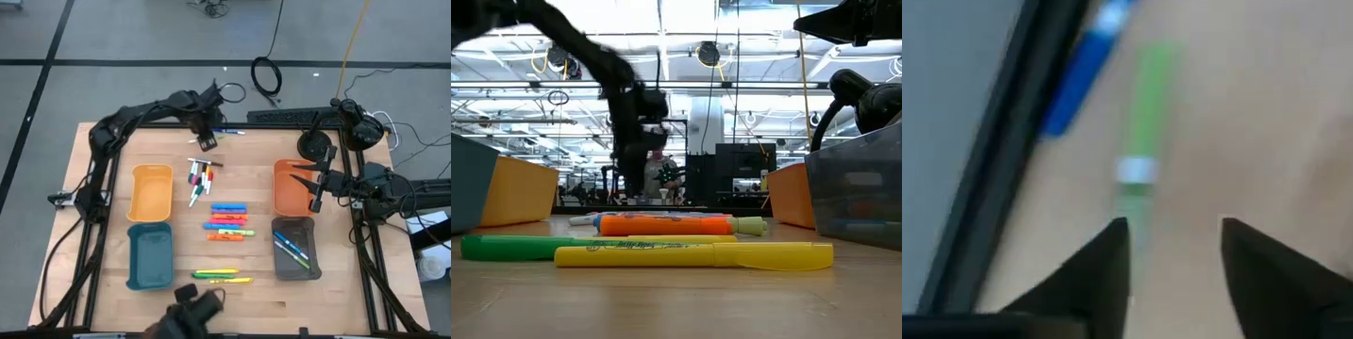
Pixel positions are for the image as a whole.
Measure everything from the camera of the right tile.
how far ahead along the gripper direction is the blue marker seen at column 1095, row 54
Answer in centimeters.
Answer:
5.6 centimeters from the fingertips.
how far ahead along the gripper direction is the green marker seen at column 1141, row 129
Answer in centimeters.
Answer:
4.9 centimeters from the fingertips.
Is the blue marker seen at column 1095, row 54 sitting left or right of the fingertips?
Answer:
left
wrist view, how much up or down to line the jaws with the green marker seen at column 1141, row 129 (centimeters)?
Answer:
Around 1.9 centimeters up, I think.
How far should you strafe to line up with the green marker seen at column 1141, row 129 (centimeters)?
Answer:
Should be 0.9 centimeters left.
